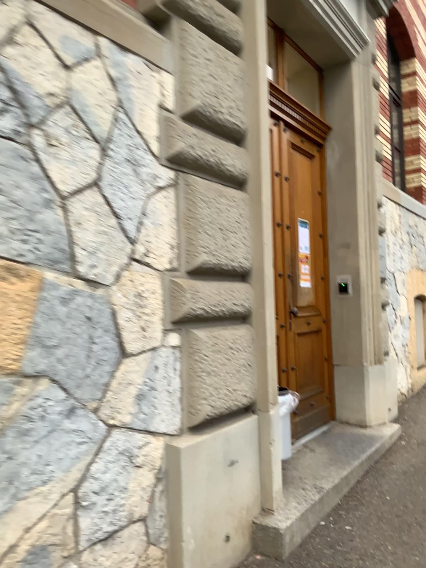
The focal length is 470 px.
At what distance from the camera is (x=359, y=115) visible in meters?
4.39

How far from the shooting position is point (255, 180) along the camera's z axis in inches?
109

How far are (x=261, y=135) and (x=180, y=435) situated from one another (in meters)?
1.77

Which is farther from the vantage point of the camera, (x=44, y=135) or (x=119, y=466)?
(x=119, y=466)

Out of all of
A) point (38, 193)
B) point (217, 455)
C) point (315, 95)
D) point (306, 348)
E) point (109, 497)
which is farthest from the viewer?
point (315, 95)

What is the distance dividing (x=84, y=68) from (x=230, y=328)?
4.68ft

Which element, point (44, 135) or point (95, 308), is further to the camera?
point (95, 308)

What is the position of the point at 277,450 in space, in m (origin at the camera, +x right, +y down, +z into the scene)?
(0.40, 1.05, 2.85)

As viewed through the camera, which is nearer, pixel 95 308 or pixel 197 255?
pixel 95 308

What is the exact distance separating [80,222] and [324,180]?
10.3ft

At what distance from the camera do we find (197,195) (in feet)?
7.78

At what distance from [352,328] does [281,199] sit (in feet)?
4.63

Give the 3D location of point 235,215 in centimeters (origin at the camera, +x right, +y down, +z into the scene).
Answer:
(13, -34, 257)

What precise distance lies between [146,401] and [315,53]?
3.65 metres

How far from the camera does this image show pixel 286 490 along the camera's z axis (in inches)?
114

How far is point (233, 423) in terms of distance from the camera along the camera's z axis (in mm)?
2498

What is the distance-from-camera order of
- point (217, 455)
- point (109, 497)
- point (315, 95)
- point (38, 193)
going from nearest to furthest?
point (38, 193) < point (109, 497) < point (217, 455) < point (315, 95)

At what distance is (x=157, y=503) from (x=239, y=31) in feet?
8.35

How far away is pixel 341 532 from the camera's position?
2.69 meters

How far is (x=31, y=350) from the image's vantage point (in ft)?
5.39

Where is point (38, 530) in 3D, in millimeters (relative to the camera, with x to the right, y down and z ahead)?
(-597, 865, 1609)

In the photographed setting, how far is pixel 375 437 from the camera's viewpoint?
13.3ft

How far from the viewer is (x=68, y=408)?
176cm
